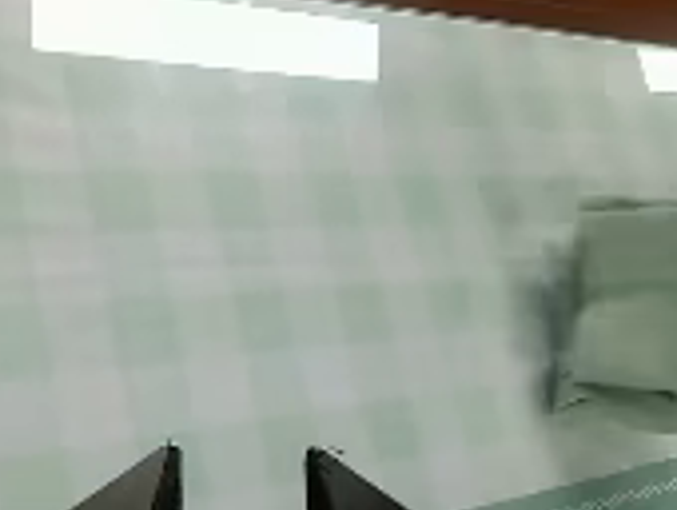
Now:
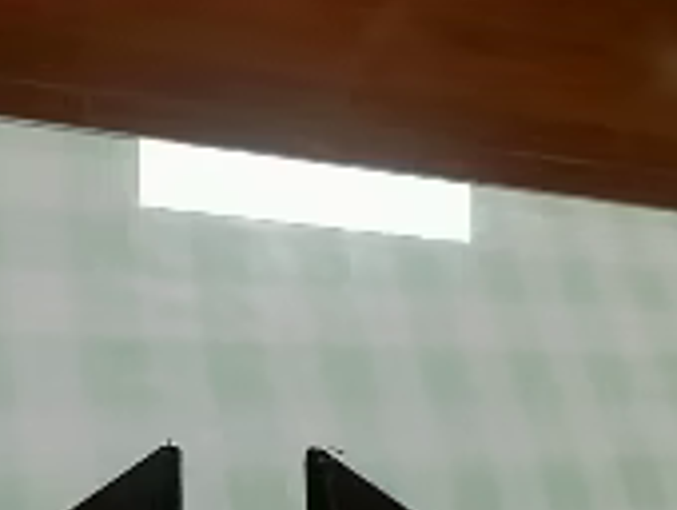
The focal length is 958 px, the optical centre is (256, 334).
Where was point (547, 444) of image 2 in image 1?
[436, 268]
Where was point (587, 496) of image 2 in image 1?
[474, 318]
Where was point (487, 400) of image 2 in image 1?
[377, 226]
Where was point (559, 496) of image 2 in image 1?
[447, 318]
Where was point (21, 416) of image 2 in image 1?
out of view
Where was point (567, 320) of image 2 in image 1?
[457, 144]
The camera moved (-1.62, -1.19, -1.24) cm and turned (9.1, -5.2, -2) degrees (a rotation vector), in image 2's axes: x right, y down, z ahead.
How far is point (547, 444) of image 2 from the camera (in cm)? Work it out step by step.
In image 1: (436, 268)
Lens distortion: small
Without the rotation = (436, 268) rotated by (-9.1, 5.2, 2) degrees = (528, 429)
Parallax in x = 528 − 547 = -19 px
Pixels from centre = 528 − 256 = 272 px
Depth = (focal length × move right − pixels from centre × move ahead) / parallax = (958 × (-1.62) − 272 × (-1.24)) / (-19) = (-1551.96 − (-337.28)) / (-19) = -1214.68 / (-19) = 63.9 cm
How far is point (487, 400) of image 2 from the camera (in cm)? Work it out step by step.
In image 1: (377, 226)
Lens distortion: small
Without the rotation = (377, 226) rotated by (-9.1, 5.2, 2) degrees = (467, 384)
Parallax in x = 467 − 487 = -20 px
Pixels from centre = 467 − 256 = 211 px
Depth = (focal length × move right − pixels from centre × move ahead) / parallax = (958 × (-1.62) − 211 × (-1.24)) / (-20) = (-1551.96 − (-261.64)) / (-20) = -1290.32 / (-20) = 64.5 cm
